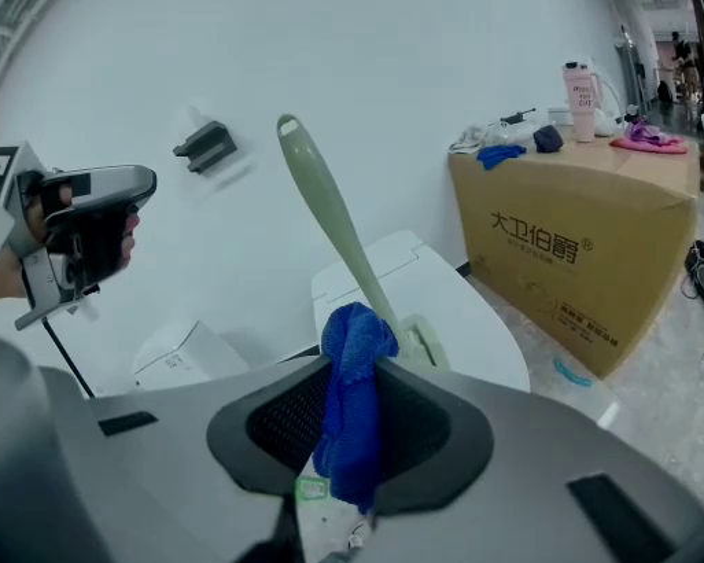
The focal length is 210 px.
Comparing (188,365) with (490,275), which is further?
(490,275)

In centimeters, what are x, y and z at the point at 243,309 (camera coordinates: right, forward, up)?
(-46.6, 83.9, -12.7)

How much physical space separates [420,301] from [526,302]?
22.95 inches

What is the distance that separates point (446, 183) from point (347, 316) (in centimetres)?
86.5

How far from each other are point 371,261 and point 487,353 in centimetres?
43.4

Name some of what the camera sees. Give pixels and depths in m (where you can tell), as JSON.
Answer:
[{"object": "blue cloth", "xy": [357, 441], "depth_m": 0.094}, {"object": "toilet brush", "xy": [328, 221]}]

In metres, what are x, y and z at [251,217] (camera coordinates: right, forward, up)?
(-0.353, 0.664, 0.219)

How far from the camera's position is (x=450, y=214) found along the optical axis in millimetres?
843

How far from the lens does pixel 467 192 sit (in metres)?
0.713

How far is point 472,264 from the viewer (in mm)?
950

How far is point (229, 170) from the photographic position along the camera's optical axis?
56.7cm

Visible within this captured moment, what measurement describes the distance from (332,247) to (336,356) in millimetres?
712

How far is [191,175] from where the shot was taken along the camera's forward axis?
0.535 m

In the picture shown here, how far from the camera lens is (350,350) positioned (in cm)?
10.7

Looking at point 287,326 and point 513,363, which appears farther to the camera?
point 287,326

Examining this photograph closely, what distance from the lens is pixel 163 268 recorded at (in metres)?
0.660

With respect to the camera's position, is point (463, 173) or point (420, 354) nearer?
point (420, 354)

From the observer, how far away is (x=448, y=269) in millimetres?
478
